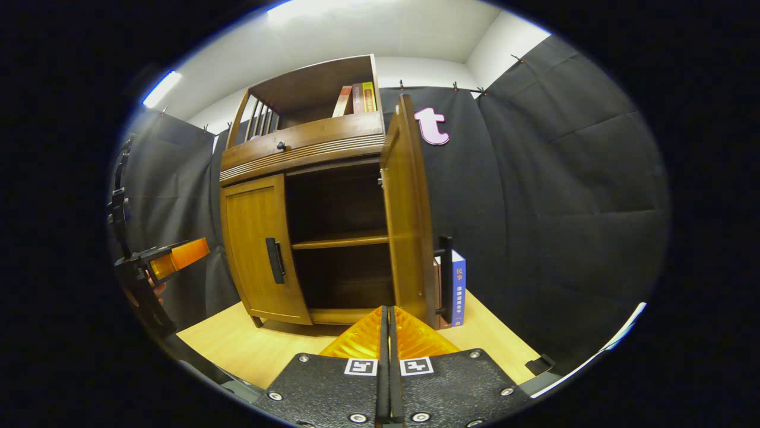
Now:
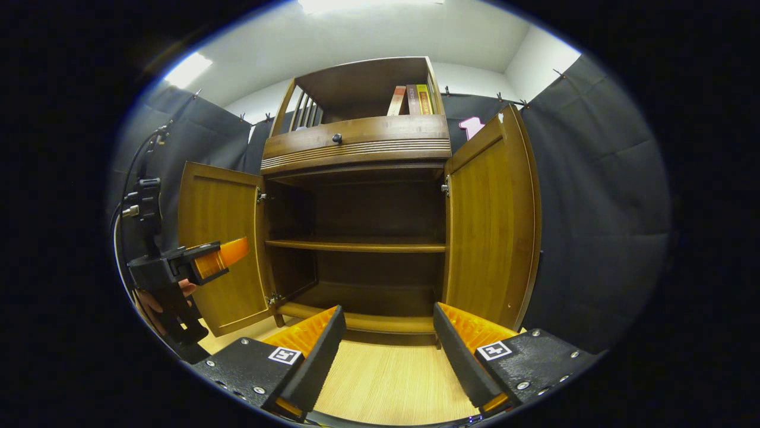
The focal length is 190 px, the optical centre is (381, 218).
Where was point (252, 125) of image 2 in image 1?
[215, 135]
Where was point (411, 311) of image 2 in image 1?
[375, 302]
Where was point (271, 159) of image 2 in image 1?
[227, 170]
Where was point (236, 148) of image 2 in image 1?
[202, 160]
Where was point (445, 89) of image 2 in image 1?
[399, 83]
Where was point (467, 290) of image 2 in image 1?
[404, 279]
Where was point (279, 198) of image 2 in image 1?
hidden
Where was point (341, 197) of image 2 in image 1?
[300, 199]
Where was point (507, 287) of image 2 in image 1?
[419, 274]
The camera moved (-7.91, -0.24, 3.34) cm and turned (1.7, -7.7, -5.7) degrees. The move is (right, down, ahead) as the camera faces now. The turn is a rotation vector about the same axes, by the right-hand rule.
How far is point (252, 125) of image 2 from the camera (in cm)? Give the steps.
Same point in image 1: (215, 135)
Lens distortion: too large to triangulate
Depth by eye ≈ 117.5 cm
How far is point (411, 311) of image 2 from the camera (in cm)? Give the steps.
Same point in image 1: (375, 302)
Lens distortion: too large to triangulate
Depth by eye ≈ 60.4 cm
